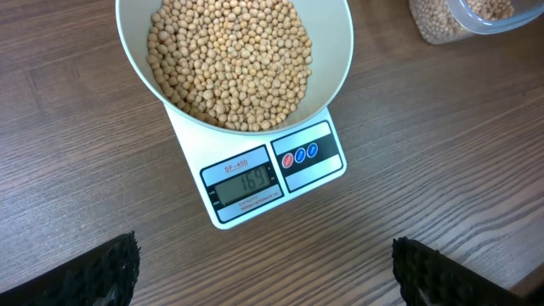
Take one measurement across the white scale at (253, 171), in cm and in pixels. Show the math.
Physical size ≈ 15.0 cm
Edges: (190, 170), (329, 115)
Apparent size = sqrt((329 - 190)^2 + (170 - 115)^2) = 149 px
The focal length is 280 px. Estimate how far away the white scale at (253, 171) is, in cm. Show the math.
Distance = focal length * physical size / apparent size = 280 * 15.0 / 149 = 28.2 cm
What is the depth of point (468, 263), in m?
0.341
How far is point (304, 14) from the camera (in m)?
0.252
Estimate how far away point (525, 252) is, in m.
0.366
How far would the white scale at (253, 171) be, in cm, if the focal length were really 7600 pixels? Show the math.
Distance = focal length * physical size / apparent size = 7600 * 15.0 / 149 = 765.1 cm
